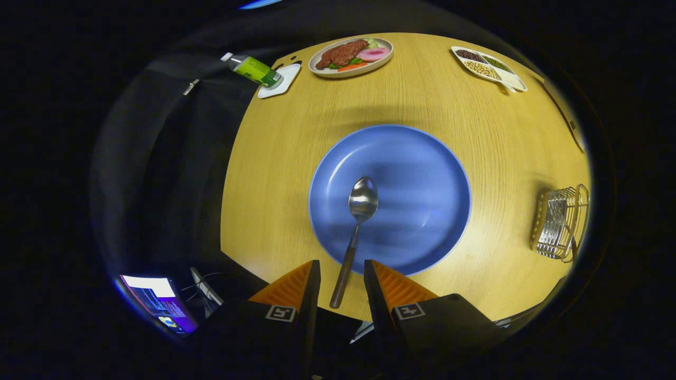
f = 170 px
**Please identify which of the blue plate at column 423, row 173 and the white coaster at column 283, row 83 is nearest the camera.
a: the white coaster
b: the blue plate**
b

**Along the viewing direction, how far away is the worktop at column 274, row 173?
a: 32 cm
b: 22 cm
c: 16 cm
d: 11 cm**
a

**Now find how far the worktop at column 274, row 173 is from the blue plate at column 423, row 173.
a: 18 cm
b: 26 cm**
b

